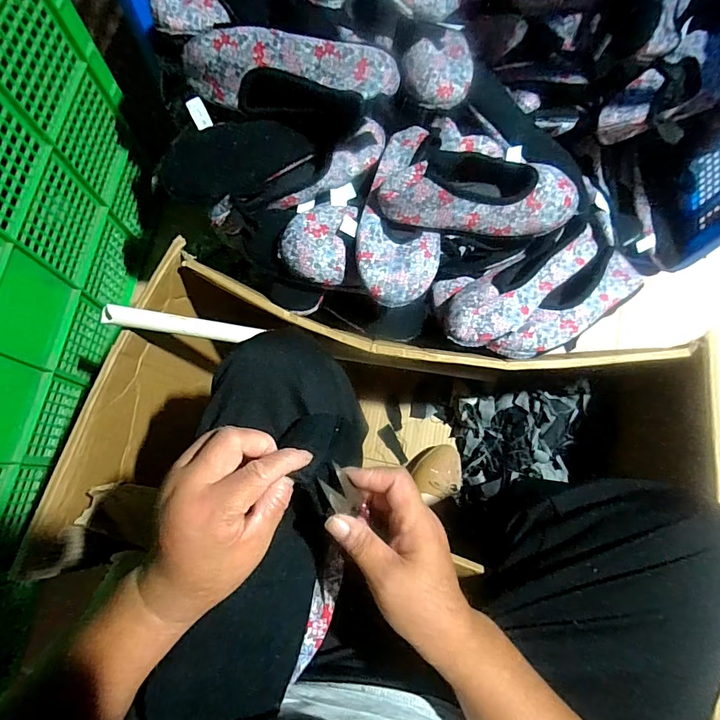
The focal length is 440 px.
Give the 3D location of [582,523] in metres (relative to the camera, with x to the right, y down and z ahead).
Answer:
(0.233, 0.171, 0.464)

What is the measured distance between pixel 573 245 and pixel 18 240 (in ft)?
2.498

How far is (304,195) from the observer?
590 mm

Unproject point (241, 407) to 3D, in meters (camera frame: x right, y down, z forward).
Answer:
(-0.101, 0.040, 0.378)

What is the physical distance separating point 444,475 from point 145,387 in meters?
0.482

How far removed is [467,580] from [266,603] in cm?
25.5

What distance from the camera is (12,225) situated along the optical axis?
0.590 m

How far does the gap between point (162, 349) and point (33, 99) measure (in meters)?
0.377

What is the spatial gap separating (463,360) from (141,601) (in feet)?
1.428

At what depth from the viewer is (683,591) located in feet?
1.312

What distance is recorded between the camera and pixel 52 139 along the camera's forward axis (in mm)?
637

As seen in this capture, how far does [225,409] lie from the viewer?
0.379 m

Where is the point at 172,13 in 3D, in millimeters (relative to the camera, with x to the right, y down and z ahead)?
(-229, -424, 541)

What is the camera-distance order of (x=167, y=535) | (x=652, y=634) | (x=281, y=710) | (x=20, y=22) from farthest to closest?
(x=20, y=22) > (x=652, y=634) > (x=281, y=710) > (x=167, y=535)

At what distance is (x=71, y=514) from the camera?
1.740 ft

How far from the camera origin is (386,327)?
0.647 meters

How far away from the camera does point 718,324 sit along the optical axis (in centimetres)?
137.3

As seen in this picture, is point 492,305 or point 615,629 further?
point 492,305

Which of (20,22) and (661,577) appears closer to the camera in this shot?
(661,577)

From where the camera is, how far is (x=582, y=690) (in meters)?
0.387

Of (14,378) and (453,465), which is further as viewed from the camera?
(453,465)

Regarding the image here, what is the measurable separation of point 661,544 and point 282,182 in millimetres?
598

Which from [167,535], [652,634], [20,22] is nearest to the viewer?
[167,535]
